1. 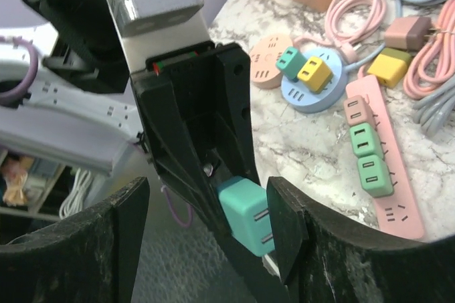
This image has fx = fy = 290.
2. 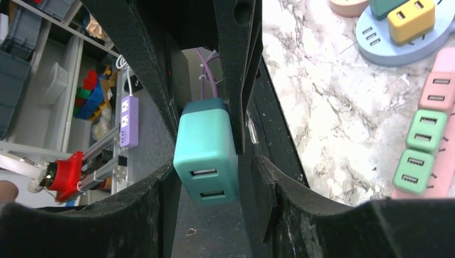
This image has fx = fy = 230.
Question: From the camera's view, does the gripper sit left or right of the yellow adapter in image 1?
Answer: Left

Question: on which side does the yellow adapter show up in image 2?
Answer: Right

